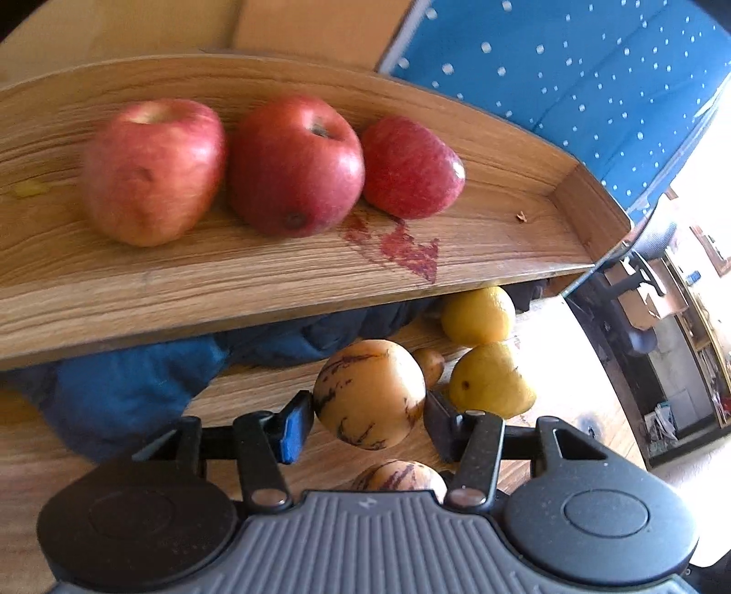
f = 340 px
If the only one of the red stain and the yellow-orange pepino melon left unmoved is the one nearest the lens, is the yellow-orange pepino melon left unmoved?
yes
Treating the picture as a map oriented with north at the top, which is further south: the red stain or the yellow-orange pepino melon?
the yellow-orange pepino melon
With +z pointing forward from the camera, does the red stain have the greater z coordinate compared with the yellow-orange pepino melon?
yes
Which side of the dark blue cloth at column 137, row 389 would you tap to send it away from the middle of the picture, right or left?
right
